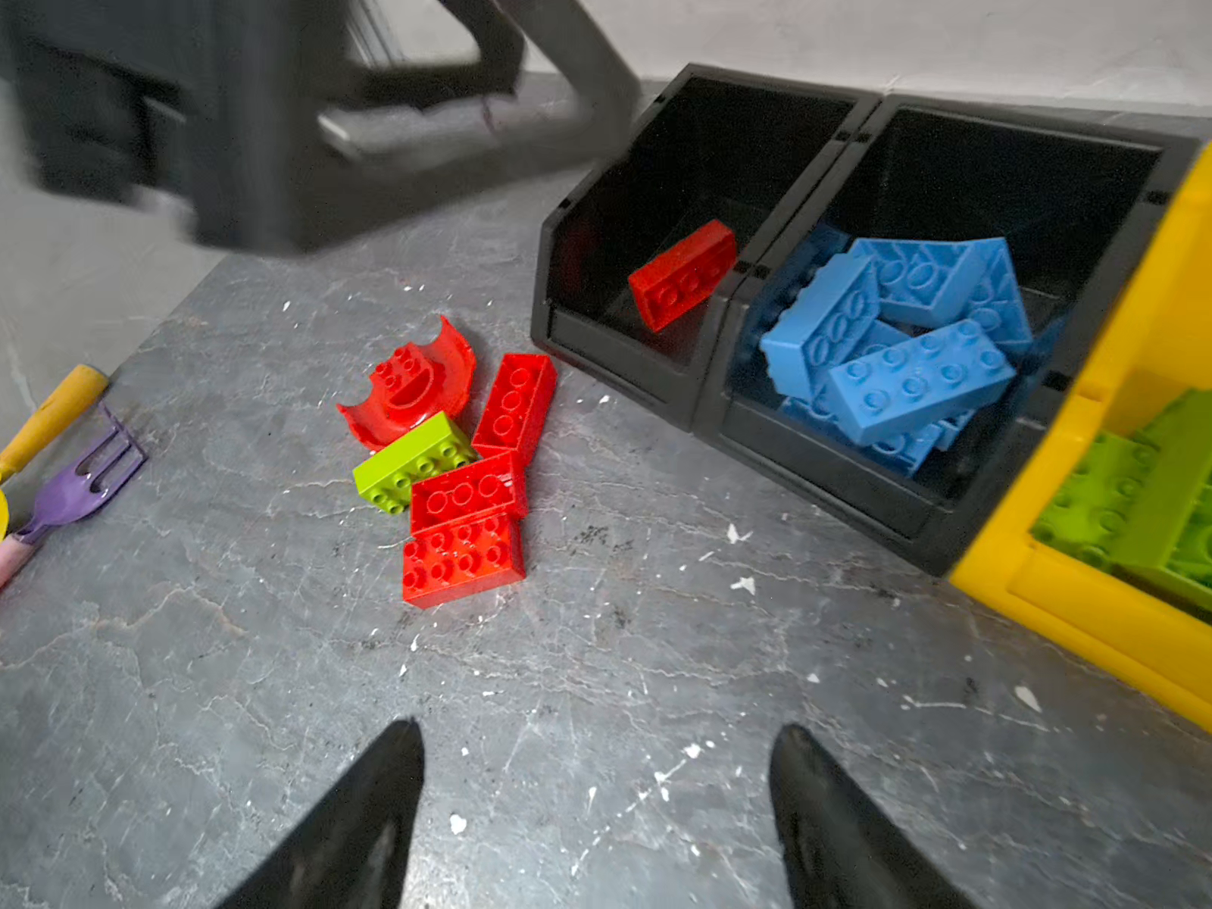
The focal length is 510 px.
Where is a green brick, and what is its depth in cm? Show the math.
Position in the image: (434, 449)
Opposite edges: (365, 500), (461, 431)
Span in the image = √((461 - 365)² + (500 - 431)²) = 118 px
Actual span ≈ 6.6 cm
Depth = focal length × actual span / span in the image = 510 × 6.6 / 118 = 28.5 cm
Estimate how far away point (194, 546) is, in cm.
35.8
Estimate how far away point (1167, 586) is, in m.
0.173
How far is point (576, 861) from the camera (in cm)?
21.4
